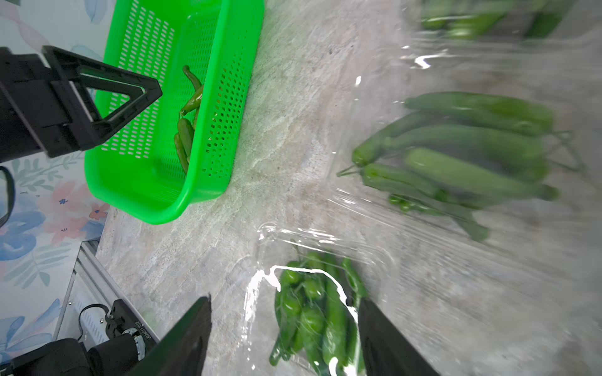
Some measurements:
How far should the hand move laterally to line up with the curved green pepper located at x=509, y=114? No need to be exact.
right: 16 centimetres
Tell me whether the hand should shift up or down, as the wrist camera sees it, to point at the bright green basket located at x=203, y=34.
up
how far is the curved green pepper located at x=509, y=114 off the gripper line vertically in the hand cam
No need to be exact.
up: 6 centimetres
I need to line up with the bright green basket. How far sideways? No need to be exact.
left: 16 centimetres
